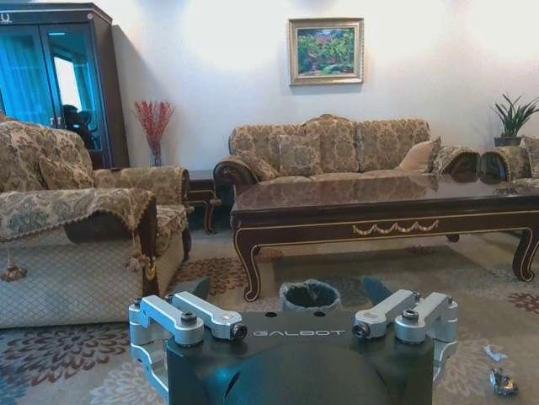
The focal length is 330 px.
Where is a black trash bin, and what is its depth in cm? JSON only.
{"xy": [311, 295], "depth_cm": 137.3}
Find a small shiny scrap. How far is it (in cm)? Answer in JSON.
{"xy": [502, 383], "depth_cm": 108.7}
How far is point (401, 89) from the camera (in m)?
3.604
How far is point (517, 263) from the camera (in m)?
1.827
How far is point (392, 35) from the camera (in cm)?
348.2
